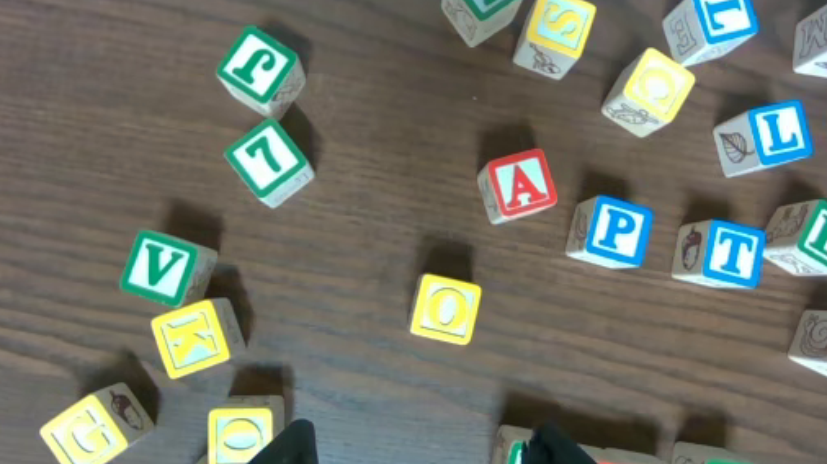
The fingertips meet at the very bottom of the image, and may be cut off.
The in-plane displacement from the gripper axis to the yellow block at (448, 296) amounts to 0.6 in right and 2.2 in down.
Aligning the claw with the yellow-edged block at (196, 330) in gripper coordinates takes 4.1 in left and 2.6 in down.
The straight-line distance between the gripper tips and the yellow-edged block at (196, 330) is 7.3 in.
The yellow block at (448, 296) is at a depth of 10.1 in.
